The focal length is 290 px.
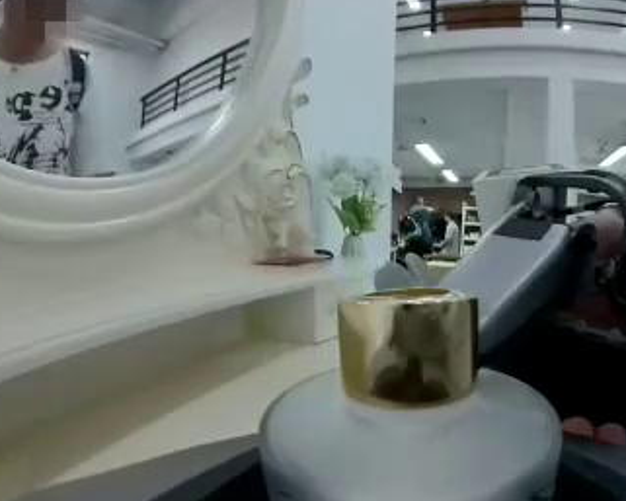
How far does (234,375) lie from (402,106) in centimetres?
407.0

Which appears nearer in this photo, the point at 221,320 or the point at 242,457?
the point at 242,457

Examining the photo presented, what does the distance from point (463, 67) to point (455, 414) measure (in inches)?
130.01

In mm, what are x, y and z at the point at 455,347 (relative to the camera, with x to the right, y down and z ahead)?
(39, 28, 73)

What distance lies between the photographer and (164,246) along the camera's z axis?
311 millimetres

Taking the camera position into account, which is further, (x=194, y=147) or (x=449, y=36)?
(x=449, y=36)

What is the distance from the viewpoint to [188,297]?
0.719 feet

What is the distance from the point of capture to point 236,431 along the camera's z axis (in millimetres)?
199

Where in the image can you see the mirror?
(172, 2)

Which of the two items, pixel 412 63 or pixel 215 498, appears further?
pixel 412 63

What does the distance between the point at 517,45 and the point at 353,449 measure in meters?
3.336

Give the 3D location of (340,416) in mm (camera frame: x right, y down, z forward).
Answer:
(6, 48, 79)

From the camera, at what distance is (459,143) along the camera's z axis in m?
4.125

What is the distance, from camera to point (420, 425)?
67mm

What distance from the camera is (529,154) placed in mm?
3349

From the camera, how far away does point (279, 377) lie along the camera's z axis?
277 millimetres

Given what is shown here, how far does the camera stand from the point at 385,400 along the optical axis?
0.075 meters

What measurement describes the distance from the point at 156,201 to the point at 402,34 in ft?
11.523
